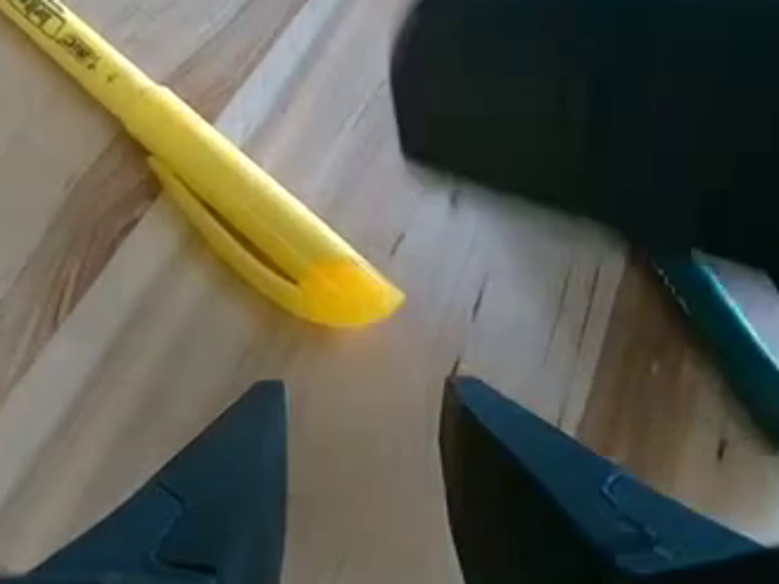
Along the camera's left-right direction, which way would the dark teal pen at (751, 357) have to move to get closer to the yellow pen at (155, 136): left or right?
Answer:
left
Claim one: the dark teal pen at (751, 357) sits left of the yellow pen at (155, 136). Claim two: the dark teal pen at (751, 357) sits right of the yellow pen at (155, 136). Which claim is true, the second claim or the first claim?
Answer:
the second claim
